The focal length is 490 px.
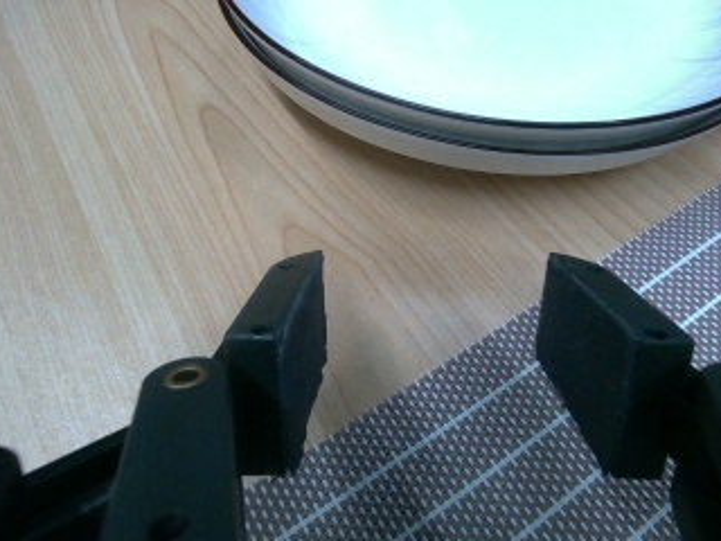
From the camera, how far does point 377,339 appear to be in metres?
0.12

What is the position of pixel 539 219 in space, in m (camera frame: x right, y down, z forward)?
(0.051, -0.015, 0.138)

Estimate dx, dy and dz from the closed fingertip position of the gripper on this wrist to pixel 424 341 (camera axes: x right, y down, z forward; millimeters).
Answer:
(1, 11, 8)

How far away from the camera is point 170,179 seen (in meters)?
0.15

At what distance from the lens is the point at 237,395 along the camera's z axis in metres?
0.07

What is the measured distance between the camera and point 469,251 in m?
0.13

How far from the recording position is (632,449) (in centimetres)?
7.0

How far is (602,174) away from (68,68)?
0.18 m

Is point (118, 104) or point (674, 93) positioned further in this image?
point (118, 104)

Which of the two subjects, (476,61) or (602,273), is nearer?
(602,273)

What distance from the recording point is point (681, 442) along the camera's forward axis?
2.58 inches

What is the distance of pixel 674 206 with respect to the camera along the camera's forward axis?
0.14 metres

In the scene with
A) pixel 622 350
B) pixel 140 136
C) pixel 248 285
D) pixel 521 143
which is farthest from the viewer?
pixel 140 136

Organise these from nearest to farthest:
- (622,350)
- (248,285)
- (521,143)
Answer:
(622,350), (521,143), (248,285)

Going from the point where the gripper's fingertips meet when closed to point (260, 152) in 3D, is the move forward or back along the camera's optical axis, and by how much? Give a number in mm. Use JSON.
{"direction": "forward", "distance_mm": 42}

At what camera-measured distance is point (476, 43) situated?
0.17 meters

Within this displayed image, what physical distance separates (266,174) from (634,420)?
0.12m

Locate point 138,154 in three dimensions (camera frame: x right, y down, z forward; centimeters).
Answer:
(-6.9, -3.6, 15.5)

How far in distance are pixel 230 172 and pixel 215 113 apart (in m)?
0.03

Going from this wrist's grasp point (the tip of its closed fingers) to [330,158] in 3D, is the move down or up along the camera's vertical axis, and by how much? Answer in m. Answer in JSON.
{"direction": "up", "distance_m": 0.041}

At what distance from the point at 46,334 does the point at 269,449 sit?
0.270ft

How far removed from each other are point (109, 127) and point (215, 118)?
0.111ft

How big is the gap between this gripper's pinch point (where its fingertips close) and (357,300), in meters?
0.02

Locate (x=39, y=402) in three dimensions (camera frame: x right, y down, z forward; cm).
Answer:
(-7.3, 3.0, 11.5)

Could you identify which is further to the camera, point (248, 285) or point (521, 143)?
point (248, 285)

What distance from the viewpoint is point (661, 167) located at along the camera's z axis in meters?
0.15

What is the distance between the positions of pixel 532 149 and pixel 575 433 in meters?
0.06
